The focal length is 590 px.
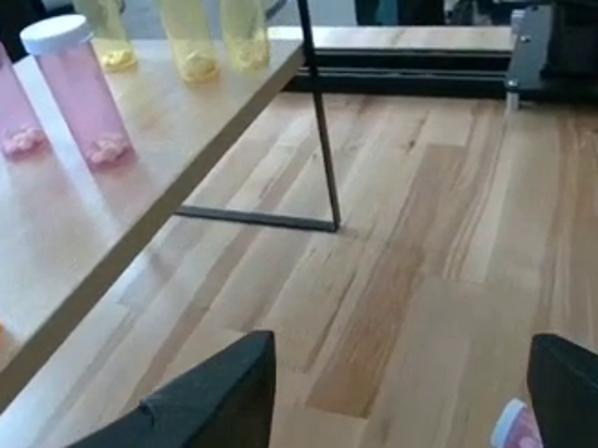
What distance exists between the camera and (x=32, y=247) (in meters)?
0.24

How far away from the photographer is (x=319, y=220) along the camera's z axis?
0.47 m

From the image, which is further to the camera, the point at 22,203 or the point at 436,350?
the point at 436,350

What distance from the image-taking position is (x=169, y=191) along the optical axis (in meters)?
0.26

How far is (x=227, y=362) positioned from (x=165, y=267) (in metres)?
0.38

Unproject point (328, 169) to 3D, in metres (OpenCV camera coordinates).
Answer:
(0.022, -0.038, 0.422)

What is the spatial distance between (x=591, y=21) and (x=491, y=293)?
0.926ft

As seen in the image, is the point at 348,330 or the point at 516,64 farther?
the point at 516,64

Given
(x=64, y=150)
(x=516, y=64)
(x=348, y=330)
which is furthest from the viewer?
(x=516, y=64)

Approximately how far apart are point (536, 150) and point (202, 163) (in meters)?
0.32

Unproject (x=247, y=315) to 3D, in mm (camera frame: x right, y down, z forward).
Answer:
(-33, 61, 399)

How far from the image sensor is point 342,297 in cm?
39.6

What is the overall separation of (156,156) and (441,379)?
0.19 metres

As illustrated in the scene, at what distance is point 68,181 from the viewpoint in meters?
0.28

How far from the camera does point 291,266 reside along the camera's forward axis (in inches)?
16.93

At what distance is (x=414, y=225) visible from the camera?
1.442ft

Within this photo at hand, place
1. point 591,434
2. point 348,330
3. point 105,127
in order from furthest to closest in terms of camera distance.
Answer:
point 348,330 > point 105,127 > point 591,434

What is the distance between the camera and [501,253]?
1.304ft

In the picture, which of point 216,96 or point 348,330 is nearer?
point 216,96

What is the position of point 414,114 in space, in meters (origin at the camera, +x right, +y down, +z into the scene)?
(0.113, -0.106, 0.576)

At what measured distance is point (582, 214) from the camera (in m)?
0.41

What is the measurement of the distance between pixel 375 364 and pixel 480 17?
2157 mm

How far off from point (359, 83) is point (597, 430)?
0.57 m
